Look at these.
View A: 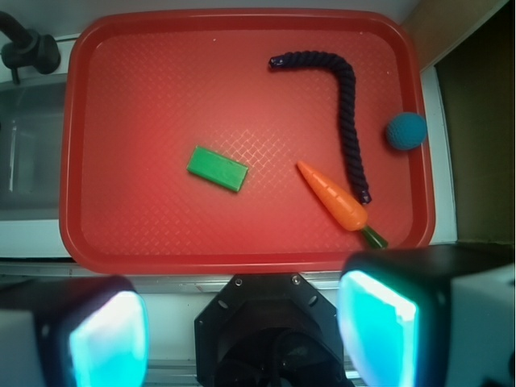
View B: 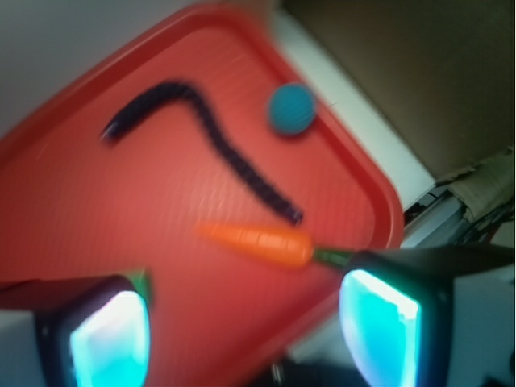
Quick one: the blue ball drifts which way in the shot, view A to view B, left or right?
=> Left.
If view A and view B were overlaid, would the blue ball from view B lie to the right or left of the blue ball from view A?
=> Left.
